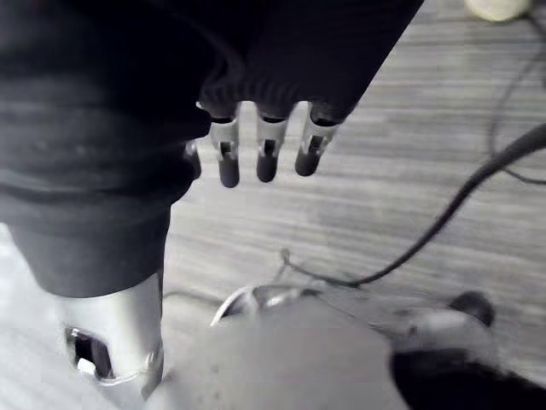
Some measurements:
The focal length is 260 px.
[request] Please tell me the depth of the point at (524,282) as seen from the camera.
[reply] It's 45.4 centimeters away.
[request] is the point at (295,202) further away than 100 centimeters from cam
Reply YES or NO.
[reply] NO
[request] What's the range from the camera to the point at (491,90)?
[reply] Approximately 50.5 centimeters.
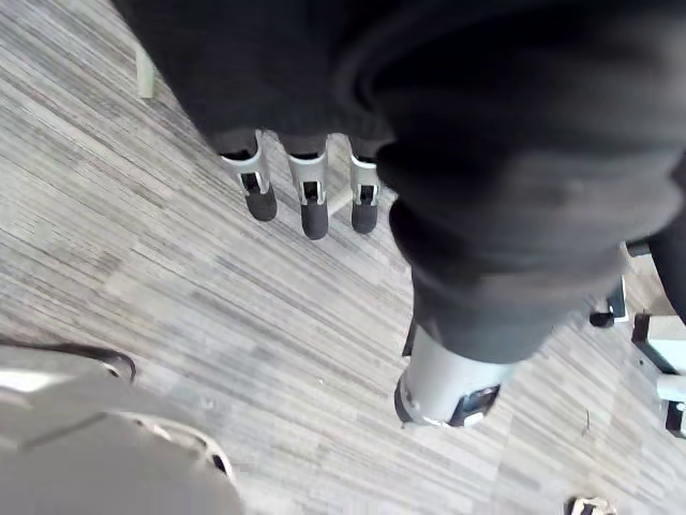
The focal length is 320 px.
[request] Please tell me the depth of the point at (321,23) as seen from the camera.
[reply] It's 8.6 centimeters away.
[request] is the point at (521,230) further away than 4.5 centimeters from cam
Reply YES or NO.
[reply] YES
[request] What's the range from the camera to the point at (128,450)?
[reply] Approximately 23.2 centimeters.
